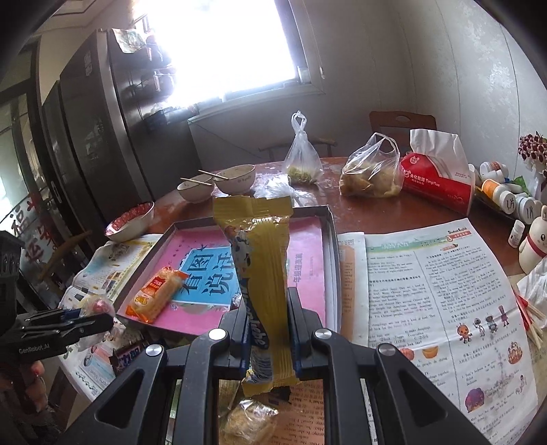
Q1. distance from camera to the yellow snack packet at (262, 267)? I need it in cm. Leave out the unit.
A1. 8.8

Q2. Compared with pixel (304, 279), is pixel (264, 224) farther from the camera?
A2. No

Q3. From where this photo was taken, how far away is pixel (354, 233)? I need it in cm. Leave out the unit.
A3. 30.8

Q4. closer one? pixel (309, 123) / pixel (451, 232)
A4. pixel (451, 232)

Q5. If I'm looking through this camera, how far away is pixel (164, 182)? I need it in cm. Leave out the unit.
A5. 102.5

